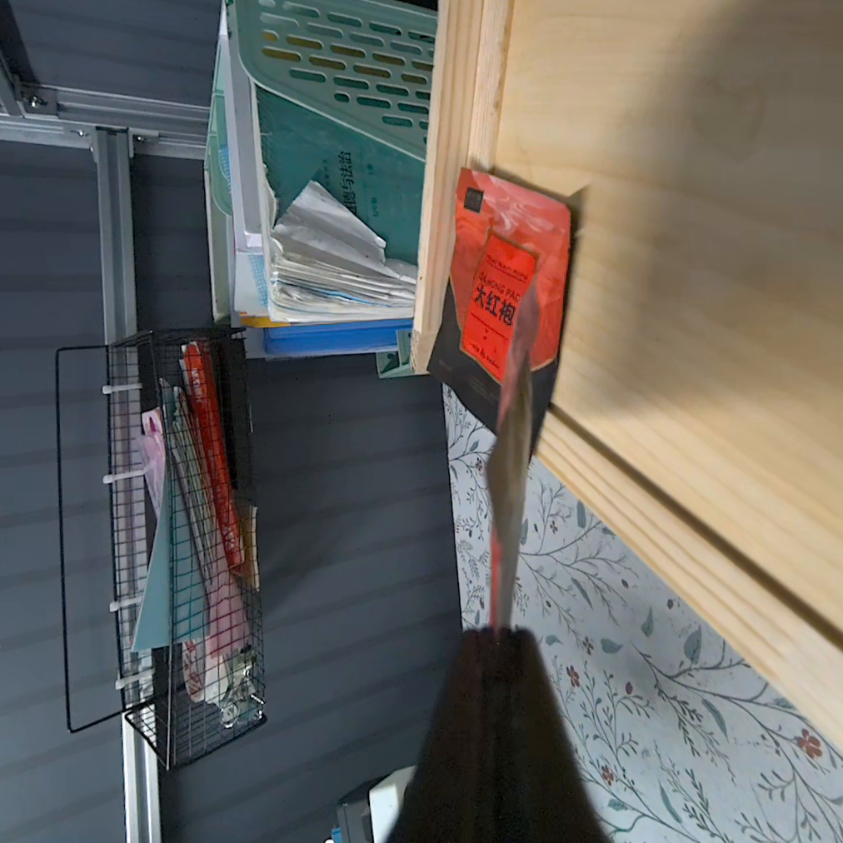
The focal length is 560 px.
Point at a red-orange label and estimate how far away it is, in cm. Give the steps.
Location: (506, 268)
Opposite edges: (479, 361), (514, 244)
Size in the image = sqrt((514 - 479)^2 + (361 - 244)^2) = 122 px
Real size ≈ 4.6 cm
Distance = focal length * real size / size in the image = 560 * 4.6 / 122 = 21.1 cm
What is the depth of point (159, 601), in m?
0.46
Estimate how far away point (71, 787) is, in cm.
56.6
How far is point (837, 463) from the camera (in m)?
0.11
